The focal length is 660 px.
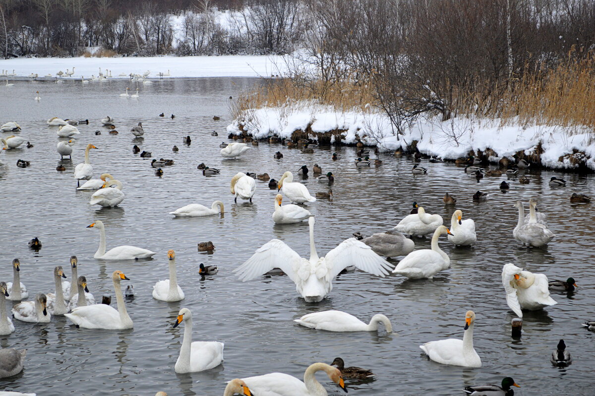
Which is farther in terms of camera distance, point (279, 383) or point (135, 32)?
point (135, 32)

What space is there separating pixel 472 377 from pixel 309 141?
19182 mm

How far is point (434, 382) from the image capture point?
23.0 feet

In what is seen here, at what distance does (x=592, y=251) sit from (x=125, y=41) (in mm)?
76097

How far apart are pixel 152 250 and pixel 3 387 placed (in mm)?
4965

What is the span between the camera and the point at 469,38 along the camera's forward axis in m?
22.5

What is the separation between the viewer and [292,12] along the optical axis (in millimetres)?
78062

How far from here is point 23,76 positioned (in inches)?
2584

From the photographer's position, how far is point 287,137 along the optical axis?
26328 mm

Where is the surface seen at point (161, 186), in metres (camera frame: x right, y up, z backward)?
(-3.67, 0.30, -17.75)

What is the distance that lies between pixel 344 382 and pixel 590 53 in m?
23.6

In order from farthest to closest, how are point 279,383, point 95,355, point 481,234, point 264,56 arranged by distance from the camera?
point 264,56 > point 481,234 > point 95,355 > point 279,383

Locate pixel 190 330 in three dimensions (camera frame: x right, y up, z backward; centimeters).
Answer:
(-121, -149, -740)

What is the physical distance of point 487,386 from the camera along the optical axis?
21.4 ft

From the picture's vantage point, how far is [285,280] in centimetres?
1048

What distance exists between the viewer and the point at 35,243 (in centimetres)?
1188

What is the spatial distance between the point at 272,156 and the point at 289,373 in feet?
53.1

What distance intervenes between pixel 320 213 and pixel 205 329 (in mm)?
6610

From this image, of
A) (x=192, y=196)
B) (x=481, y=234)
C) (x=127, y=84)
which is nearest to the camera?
(x=481, y=234)

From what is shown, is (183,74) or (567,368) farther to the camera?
(183,74)

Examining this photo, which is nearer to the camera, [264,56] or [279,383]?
[279,383]

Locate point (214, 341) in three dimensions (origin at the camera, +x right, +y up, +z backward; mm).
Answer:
(-1015, -1759, -8055)

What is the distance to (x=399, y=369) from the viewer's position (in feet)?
24.0
